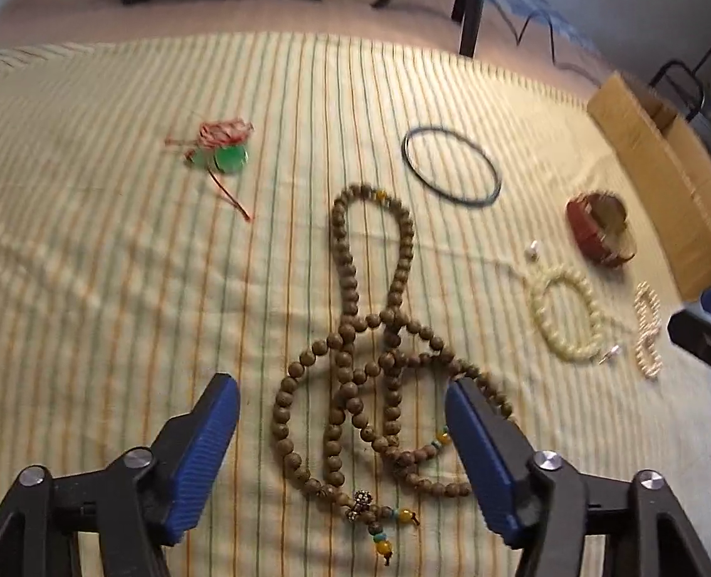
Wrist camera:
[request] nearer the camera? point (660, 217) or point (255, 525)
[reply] Point (255, 525)
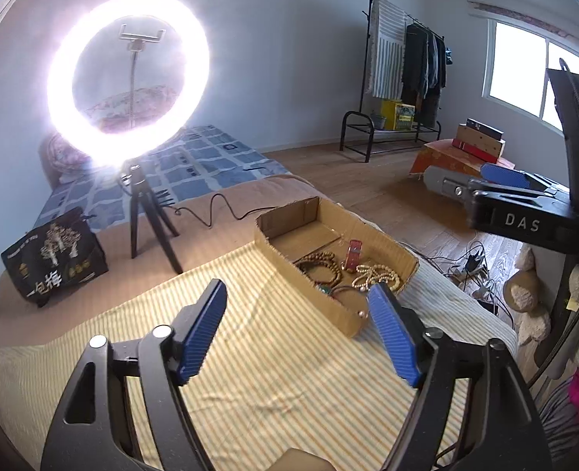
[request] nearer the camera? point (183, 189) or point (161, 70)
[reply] Point (161, 70)
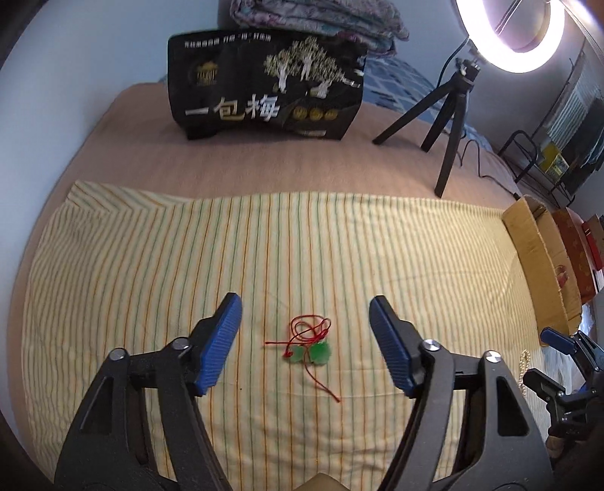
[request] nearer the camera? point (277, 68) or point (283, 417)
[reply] Point (283, 417)
